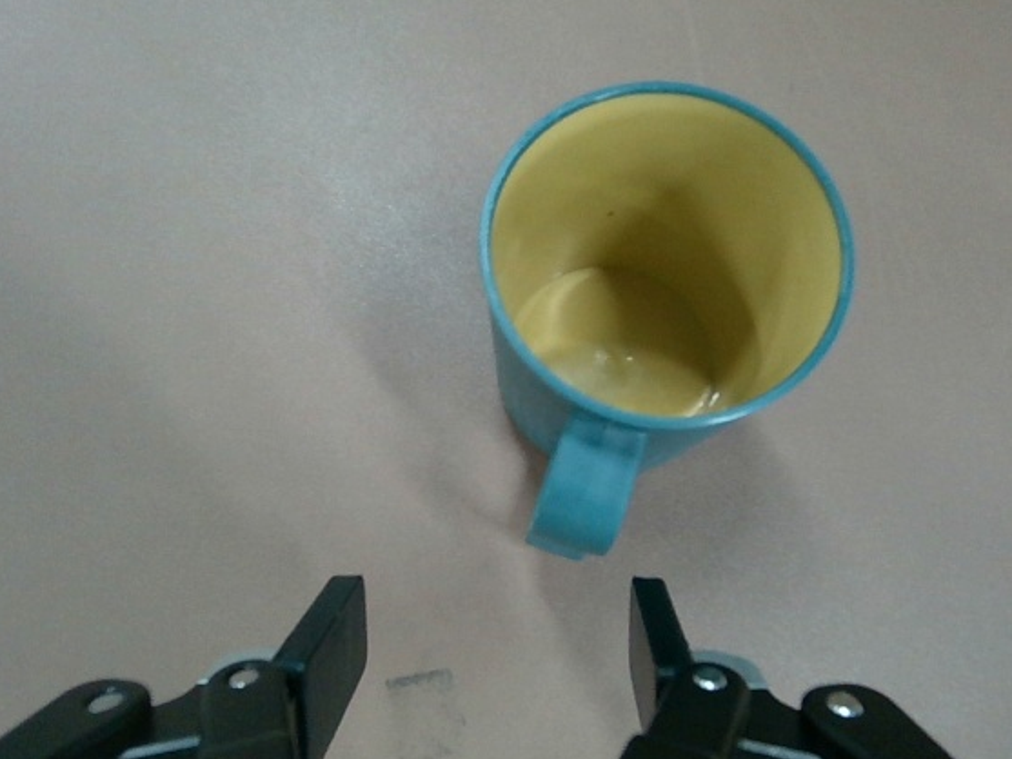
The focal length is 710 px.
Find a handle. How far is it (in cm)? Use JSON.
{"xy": [589, 485], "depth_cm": 14.8}
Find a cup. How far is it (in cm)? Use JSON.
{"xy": [665, 246], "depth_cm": 23.0}
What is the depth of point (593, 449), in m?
0.15
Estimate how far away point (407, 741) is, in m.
0.21
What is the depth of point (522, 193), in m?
0.18
